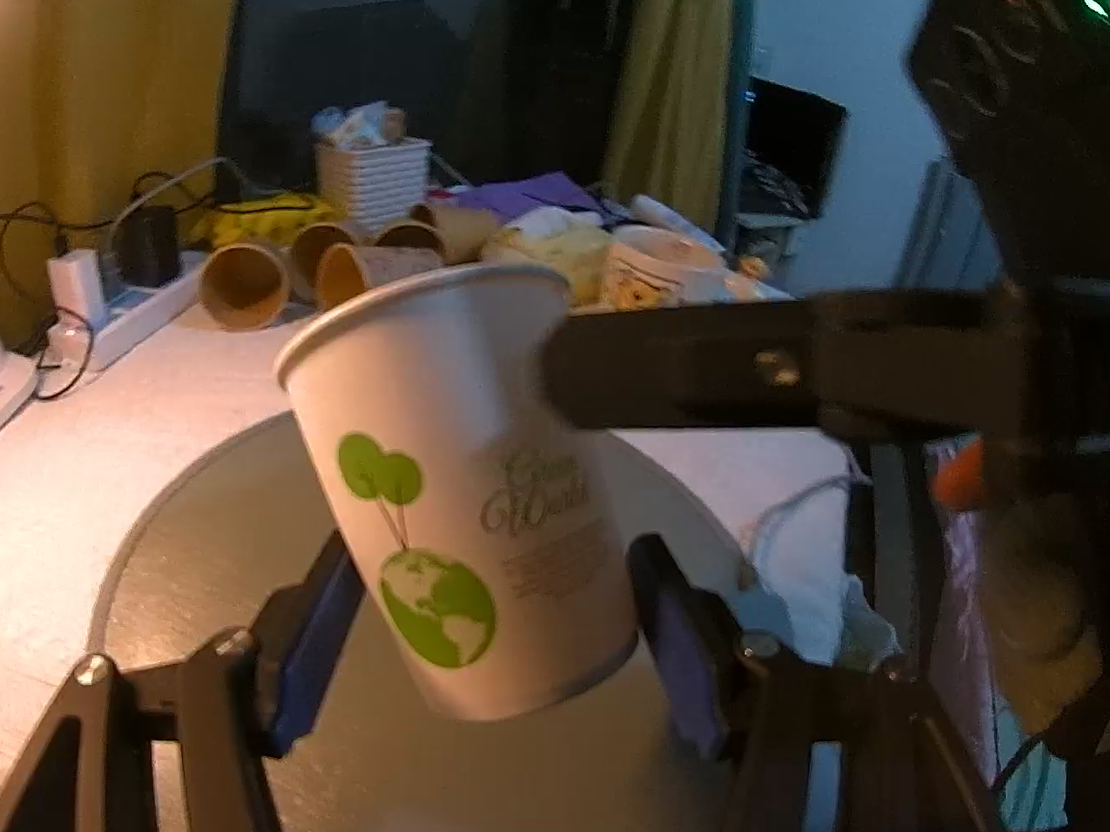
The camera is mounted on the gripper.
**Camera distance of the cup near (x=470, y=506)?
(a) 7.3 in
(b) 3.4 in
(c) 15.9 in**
(b)

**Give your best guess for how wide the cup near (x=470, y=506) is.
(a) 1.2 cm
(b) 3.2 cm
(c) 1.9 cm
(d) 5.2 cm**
(d)

